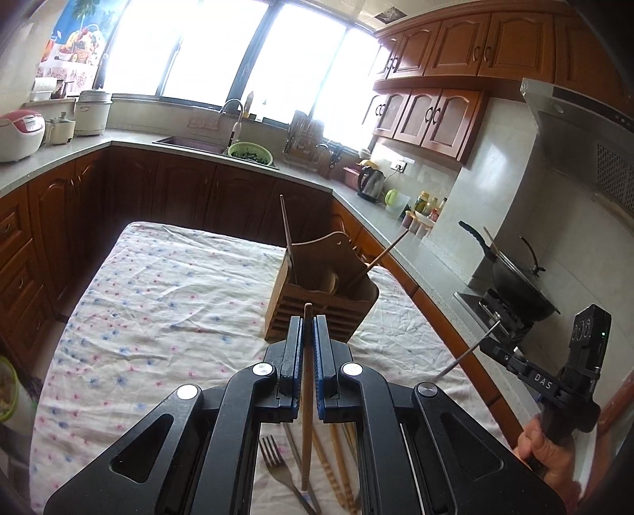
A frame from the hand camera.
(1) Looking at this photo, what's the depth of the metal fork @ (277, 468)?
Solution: The distance from the camera to the metal fork @ (277, 468) comes out to 0.204 m.
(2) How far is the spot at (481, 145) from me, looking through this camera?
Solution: In this image, the depth of the spot at (481, 145) is roughly 0.828 m.
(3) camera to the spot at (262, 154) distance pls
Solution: From the lens, the spot at (262, 154) is about 1.544 m away.
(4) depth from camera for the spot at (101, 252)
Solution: Along the camera's viewing axis, the spot at (101, 252) is 1.222 m out.
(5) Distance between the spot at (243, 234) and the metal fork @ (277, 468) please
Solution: Between the spot at (243, 234) and the metal fork @ (277, 468), the distance is 1.406 m.
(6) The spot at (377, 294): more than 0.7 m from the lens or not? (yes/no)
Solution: No
